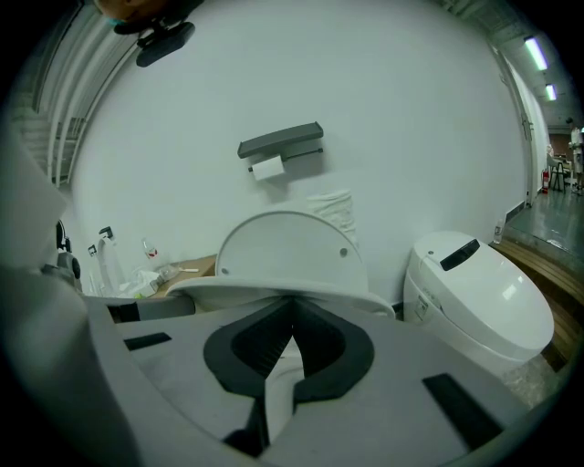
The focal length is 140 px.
Estimate how far from the lens the point at x=393, y=263 is. [cm] Roughly is fine. -> approximately 58 centimeters
distance from camera to the point at x=292, y=250? [cm] Roughly is fine. -> approximately 27 centimeters
i need the depth for the point at x=203, y=217
[cm] Roughly is fine. -> approximately 58 centimeters
Hey, which is nearer the camera, the point at x=315, y=120 or the point at x=226, y=248? -> the point at x=226, y=248
Which is closest to the camera between the point at x=331, y=219 and the point at x=419, y=242? -> the point at x=331, y=219
